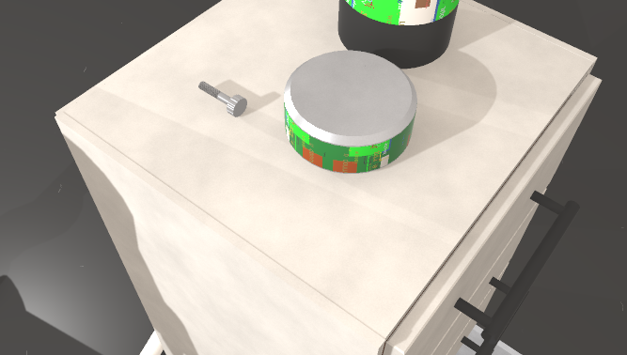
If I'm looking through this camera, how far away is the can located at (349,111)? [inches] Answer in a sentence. The camera is separated from the can located at (349,111) by 15.0 in.
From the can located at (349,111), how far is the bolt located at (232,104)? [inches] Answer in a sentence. Taking depth into account, the can located at (349,111) and the bolt located at (232,104) are 3.3 in apart.
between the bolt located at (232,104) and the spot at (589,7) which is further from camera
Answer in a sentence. Of the pair the bolt located at (232,104) and the spot at (589,7), the one farther out is the spot at (589,7).
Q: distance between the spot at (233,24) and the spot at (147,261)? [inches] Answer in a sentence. The spot at (233,24) and the spot at (147,261) sit about 8.0 in from each other.
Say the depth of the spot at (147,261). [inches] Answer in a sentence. The camera sees the spot at (147,261) at a depth of 20.3 in.
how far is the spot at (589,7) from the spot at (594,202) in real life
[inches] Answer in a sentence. Between the spot at (594,202) and the spot at (589,7), the distance is 22.7 in.
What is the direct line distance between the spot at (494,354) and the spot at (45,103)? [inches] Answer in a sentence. The distance of the spot at (494,354) from the spot at (45,103) is about 36.4 in.
